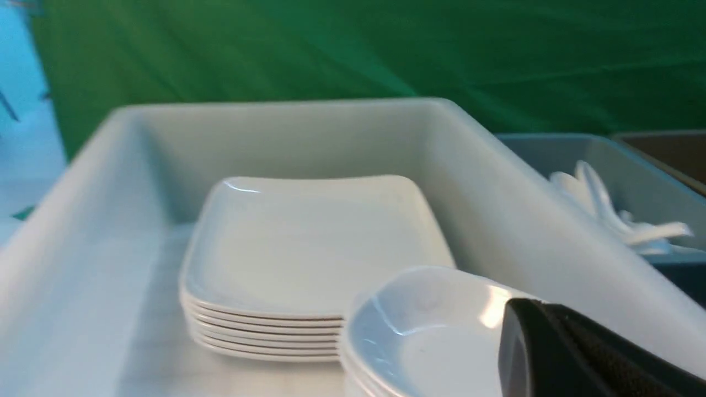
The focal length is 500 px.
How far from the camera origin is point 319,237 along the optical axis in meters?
0.488

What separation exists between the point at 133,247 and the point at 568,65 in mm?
558

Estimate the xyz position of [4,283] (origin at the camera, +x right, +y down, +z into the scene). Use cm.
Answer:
(-20.0, 4.5, 28.4)

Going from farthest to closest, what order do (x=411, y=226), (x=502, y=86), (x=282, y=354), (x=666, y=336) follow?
(x=502, y=86), (x=411, y=226), (x=282, y=354), (x=666, y=336)

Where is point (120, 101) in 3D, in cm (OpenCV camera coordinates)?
(-26.8, -11.8, 57.0)

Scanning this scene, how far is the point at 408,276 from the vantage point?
0.336m

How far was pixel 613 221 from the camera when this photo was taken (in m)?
0.534

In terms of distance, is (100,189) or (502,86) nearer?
(100,189)

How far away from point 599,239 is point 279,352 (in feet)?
0.793

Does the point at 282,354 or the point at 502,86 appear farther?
the point at 502,86

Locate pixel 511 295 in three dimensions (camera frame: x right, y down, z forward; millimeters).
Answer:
(100, 58, 320)

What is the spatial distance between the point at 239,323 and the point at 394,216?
0.704ft

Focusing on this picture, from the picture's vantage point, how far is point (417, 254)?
0.464 metres

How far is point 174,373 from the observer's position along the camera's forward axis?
1.289ft

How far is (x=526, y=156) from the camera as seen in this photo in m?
0.671

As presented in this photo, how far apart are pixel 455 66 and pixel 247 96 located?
0.254 meters

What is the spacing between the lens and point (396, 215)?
528mm

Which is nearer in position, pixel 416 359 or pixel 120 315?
pixel 416 359

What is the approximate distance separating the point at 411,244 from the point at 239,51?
0.958 feet

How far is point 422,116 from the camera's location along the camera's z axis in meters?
0.596

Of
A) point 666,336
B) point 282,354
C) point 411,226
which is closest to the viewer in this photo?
point 666,336

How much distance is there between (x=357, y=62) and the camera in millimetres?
589

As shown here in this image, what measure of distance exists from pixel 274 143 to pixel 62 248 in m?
0.283
